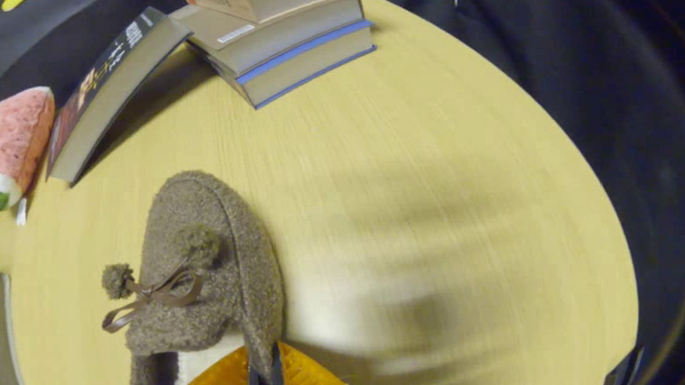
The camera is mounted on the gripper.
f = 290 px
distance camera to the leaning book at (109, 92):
22.0 cm.
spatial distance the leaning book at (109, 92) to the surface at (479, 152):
36.4 cm.
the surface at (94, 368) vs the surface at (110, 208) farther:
The surface at (110, 208).
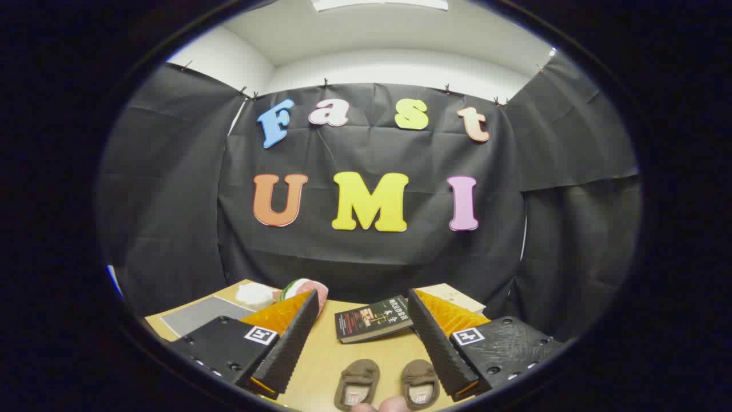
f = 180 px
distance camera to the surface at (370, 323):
45.9 cm.
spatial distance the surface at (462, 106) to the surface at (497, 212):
77.5 cm.
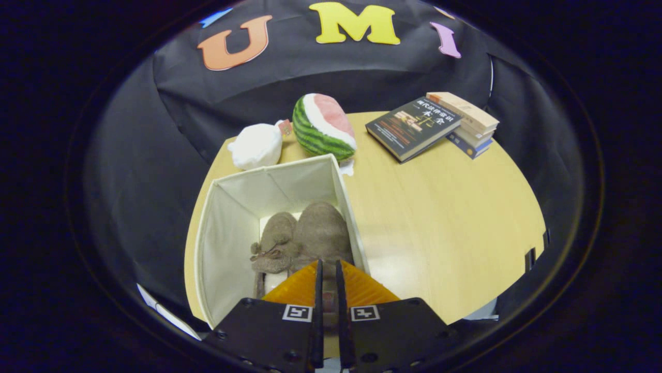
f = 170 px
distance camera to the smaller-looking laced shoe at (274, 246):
26.6 cm.
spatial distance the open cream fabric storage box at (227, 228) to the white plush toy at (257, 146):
23.8 cm.
